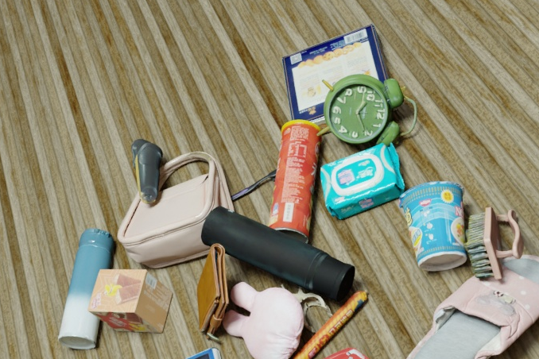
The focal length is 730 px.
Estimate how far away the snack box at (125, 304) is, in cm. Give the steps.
Edges: (90, 300), (171, 300)
True size parallel to the image plane ≈ 13.6 cm
Apparent size = 171 - 90 = 81 px
Distance = focal length × true size / apparent size = 730 × 13.6 / 81 = 122.6 cm
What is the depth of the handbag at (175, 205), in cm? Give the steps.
Edges: (211, 155), (145, 266)
True size parallel to the image plane ≈ 22.9 cm
Apparent size = √((211 - 145)² + (266 - 155)²) = 129 px
Distance = focal length × true size / apparent size = 730 × 22.9 / 129 = 129.6 cm
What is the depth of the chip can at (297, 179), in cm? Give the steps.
Edges: (303, 119), (289, 232)
True size parallel to the image plane ≈ 19.0 cm
Apparent size = √((303 - 289)² + (232 - 119)²) = 114 px
Distance = focal length × true size / apparent size = 730 × 19.0 / 114 = 121.7 cm
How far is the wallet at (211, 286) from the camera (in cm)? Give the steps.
Edges: (212, 244), (218, 342)
True size parallel to the image plane ≈ 15.3 cm
Apparent size = √((218 - 212)² + (342 - 244)²) = 98 px
Distance = focal length × true size / apparent size = 730 × 15.3 / 98 = 114.0 cm
